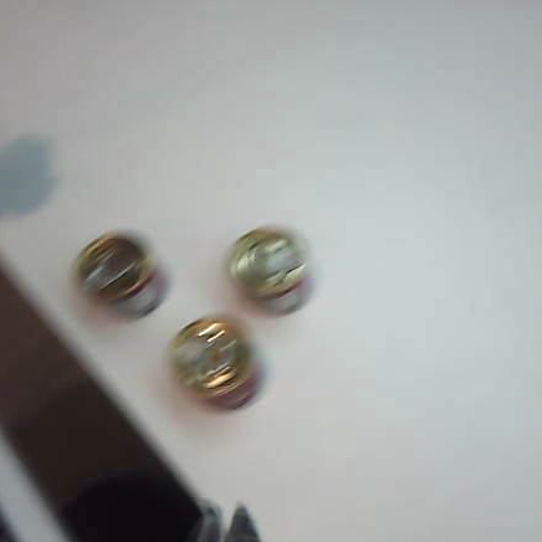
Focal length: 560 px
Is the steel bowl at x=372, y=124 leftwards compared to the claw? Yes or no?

No steel bowl in view.

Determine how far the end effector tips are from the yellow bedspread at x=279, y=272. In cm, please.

Yellow bedspread not visible.

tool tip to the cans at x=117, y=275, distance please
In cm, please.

31.9 cm.

